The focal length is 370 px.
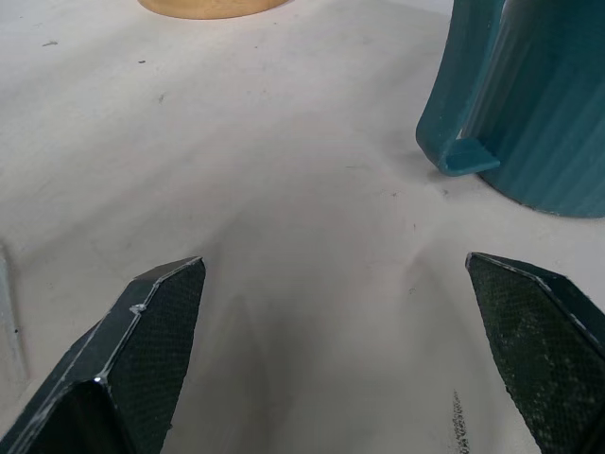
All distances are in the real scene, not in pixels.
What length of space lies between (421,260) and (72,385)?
99mm

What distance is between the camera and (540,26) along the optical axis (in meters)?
0.103

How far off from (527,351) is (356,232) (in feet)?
0.211

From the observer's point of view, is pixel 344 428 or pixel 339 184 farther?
pixel 339 184

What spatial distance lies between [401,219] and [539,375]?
0.226 feet

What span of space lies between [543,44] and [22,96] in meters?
0.227

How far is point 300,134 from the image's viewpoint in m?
0.163

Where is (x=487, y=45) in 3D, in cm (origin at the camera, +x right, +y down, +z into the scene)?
(5.2, -4.9, 10.1)

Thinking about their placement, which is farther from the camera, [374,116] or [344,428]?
[374,116]

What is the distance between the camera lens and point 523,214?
0.134m

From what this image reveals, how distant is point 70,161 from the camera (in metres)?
0.155

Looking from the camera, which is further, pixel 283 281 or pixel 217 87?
pixel 217 87

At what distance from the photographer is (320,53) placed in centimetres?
21.2

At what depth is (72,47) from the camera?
0.730ft

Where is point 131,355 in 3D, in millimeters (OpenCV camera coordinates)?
(-28, 22, 62)

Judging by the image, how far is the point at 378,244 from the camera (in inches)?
4.93

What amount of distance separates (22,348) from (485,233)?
0.483ft

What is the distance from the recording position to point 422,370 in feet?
0.322

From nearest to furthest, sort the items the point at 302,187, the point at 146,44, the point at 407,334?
the point at 407,334, the point at 302,187, the point at 146,44

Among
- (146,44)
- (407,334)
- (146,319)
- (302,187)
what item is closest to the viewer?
(146,319)

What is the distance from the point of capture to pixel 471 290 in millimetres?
113

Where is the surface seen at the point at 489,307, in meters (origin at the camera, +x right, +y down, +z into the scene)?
(0.046, 0.019, 0.089)

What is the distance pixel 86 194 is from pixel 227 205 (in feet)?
0.183
